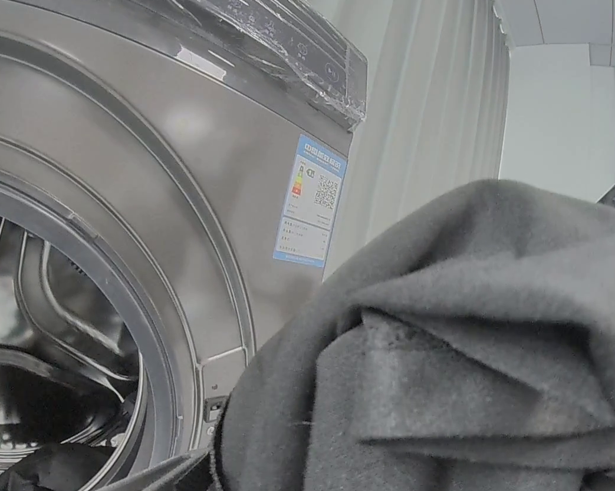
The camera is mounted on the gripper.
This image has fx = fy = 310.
Under 2 m from the camera, the spot at (x=382, y=219)? (Y/N)
=> Y
So which is further, the spot at (x=255, y=237) or the spot at (x=440, y=121)? Reply in plain English.
=> Out of the spot at (x=255, y=237) and the spot at (x=440, y=121), the one further from the camera is the spot at (x=440, y=121).
Order the spot at (x=201, y=78) and the spot at (x=542, y=121) by distance to the camera: which is closest? Reply in plain English.
=> Of the spot at (x=201, y=78) and the spot at (x=542, y=121), the lower depth value goes to the spot at (x=201, y=78).
What's the depth to the spot at (x=532, y=95)? Report lengths in m. Reply in plain English.
=> Looking through the camera, the spot at (x=532, y=95) is about 2.10 m away.
